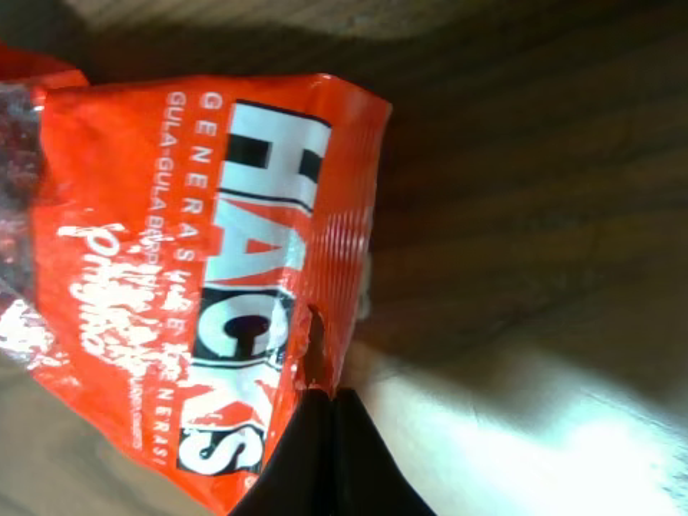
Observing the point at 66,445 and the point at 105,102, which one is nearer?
the point at 105,102

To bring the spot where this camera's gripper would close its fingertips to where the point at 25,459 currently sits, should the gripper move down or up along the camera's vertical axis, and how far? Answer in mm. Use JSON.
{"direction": "down", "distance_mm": 54}

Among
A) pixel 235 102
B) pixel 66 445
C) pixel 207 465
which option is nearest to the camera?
pixel 235 102

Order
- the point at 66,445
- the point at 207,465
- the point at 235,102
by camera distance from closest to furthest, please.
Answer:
the point at 235,102
the point at 207,465
the point at 66,445

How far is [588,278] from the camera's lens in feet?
0.30

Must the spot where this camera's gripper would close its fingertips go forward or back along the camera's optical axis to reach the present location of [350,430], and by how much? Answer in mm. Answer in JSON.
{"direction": "back", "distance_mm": 22}

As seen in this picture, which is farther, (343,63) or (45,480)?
(45,480)

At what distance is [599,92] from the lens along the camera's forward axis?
84 mm

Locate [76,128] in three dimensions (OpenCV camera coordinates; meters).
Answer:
(-0.053, -0.026, 0.089)

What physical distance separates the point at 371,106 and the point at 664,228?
0.189 ft

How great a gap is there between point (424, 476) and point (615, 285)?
0.210ft

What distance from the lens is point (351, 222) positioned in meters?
0.10

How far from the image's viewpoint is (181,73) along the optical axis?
11.8 cm

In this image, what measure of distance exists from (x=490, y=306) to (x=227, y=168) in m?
0.06

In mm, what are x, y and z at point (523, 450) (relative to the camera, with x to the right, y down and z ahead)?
(40, 43, 105)

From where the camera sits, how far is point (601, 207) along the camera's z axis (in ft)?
0.29

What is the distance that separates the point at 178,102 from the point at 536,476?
0.357ft

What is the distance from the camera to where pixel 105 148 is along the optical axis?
0.09 meters

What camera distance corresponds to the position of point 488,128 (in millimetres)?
93

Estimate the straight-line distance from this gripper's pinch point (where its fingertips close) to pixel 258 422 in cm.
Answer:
1.6

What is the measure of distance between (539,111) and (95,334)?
0.10m

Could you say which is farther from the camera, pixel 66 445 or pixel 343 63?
pixel 66 445

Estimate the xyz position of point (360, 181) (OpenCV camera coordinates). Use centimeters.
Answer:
(0.3, -1.6, 9.5)

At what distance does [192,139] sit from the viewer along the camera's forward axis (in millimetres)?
86

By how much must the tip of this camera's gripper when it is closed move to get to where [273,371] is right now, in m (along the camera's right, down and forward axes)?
(-0.011, -0.010, 0.004)

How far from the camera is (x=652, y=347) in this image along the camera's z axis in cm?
9.0

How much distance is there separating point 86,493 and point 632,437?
0.633 ft
